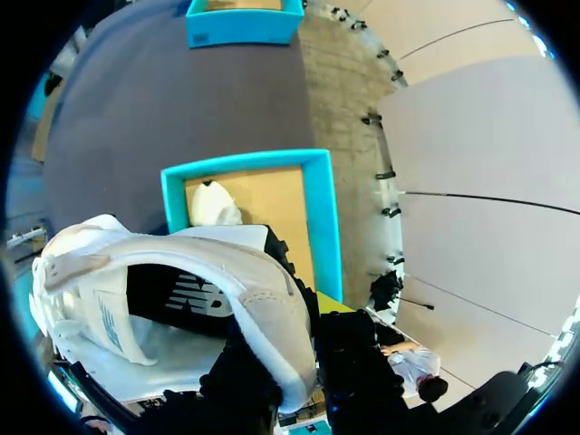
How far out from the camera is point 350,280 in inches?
61.33

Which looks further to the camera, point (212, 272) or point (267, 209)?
point (267, 209)

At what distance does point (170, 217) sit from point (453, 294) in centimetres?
174.0

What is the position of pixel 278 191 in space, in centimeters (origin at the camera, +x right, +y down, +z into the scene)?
(-5.8, -7.5, 44.9)

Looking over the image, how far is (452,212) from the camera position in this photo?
3.344ft

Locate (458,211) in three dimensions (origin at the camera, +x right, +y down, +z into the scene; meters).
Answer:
(1.049, -0.076, 0.975)

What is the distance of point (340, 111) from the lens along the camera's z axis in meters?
1.317

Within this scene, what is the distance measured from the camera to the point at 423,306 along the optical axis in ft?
4.643

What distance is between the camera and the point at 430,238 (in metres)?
1.264

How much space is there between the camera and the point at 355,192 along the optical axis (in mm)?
1458

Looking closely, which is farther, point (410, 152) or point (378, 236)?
point (378, 236)

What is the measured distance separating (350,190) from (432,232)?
2.447 feet

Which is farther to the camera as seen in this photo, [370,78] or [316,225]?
[370,78]

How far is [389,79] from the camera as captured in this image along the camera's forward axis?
1472 mm

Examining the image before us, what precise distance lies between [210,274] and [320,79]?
65.08 inches

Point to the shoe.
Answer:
[182, 299]

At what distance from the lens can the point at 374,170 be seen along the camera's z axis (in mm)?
1506

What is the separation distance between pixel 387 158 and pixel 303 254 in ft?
4.679
